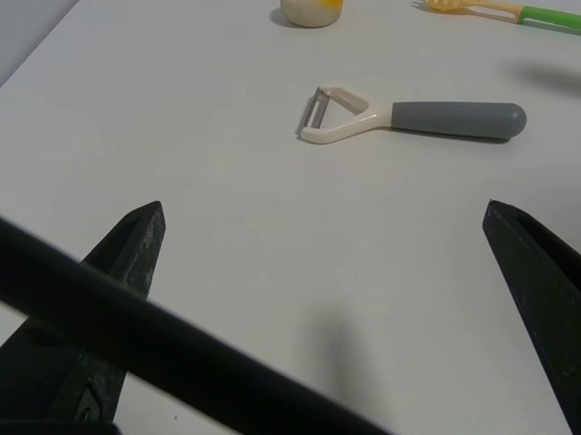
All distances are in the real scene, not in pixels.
Checking: how far is pixel (452, 400) from pixel (287, 335)?
Answer: They're about 77 millimeters apart.
What's the camera's distance to pixel (287, 335)?
Answer: 206 millimeters from the camera.
how far away is pixel (452, 400) from the camera in this shot
Answer: Its depth is about 181 millimeters.
Give the depth of pixel (524, 134) relative to the camera.
Answer: About 307 millimeters.
Depth-wise, which is further back, pixel (572, 417) or pixel (424, 169)?
Answer: That's pixel (424, 169).
